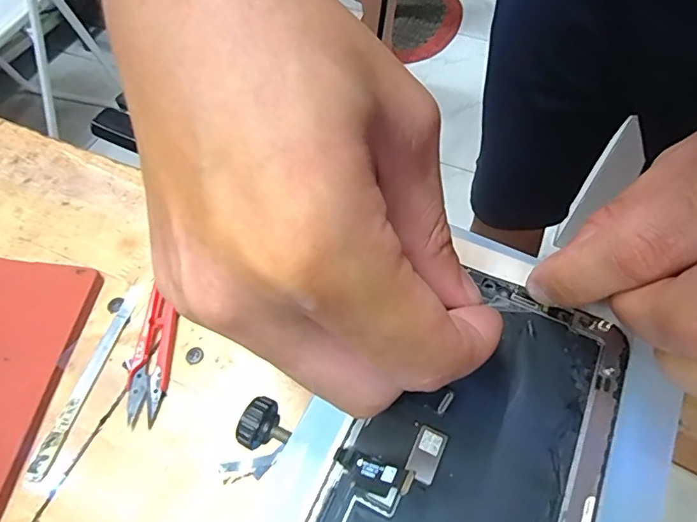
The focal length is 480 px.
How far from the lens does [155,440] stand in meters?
0.286

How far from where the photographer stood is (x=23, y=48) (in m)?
1.380

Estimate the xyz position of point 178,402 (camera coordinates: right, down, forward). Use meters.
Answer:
(-0.106, 0.087, 0.299)

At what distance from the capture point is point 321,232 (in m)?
0.093

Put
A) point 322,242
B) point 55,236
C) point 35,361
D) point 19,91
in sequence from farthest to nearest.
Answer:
point 19,91, point 55,236, point 35,361, point 322,242

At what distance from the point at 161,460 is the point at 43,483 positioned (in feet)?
0.213

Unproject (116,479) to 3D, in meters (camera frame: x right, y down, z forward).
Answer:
(-0.132, 0.124, 0.274)

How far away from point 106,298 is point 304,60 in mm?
294

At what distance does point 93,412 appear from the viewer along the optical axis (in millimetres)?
295

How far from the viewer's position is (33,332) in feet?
1.039

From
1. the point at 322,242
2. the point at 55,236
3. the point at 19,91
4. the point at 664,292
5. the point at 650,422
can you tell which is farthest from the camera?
the point at 19,91

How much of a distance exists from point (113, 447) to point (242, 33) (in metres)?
0.266

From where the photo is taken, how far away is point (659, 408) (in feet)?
0.512

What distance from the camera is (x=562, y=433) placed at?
5.98 inches

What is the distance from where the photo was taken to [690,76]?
385 millimetres

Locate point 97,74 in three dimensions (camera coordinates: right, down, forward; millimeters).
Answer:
(-769, -570, 1478)

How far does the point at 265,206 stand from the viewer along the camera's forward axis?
0.310 feet

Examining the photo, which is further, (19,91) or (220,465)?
(19,91)

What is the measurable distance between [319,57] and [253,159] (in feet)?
0.093

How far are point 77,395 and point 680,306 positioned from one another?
1.037 feet

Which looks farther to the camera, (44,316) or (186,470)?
(44,316)

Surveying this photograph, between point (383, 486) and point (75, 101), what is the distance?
1.600m

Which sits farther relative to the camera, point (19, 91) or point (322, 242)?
point (19, 91)
